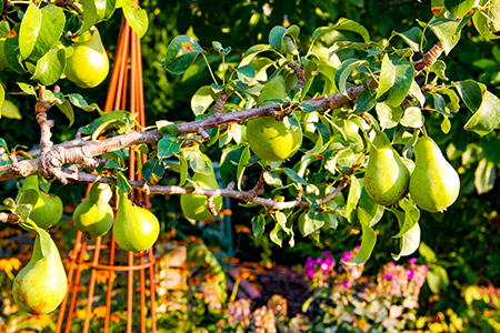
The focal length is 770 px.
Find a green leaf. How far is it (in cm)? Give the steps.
Pixel: (343, 27)
Edge pixels: (316, 29), (367, 30)
Size in the image = sqrt((367 - 316)^2 + (30 - 29)^2) = 51 px
True size ≈ 6.5 cm
Distance from the camera = focal length * true size / size in the image = 770 * 6.5 / 51 = 98.1 cm
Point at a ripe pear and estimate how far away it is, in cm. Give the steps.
Pixel: (41, 281)
Edge pixels: (32, 313), (51, 240)
Size in the image = sqrt((51 - 32)^2 + (313 - 240)^2) = 75 px
True size ≈ 9.2 cm
Distance from the camera = focal length * true size / size in the image = 770 * 9.2 / 75 = 94.5 cm
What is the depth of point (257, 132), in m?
0.96
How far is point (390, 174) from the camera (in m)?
0.93
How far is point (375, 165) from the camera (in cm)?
94.1
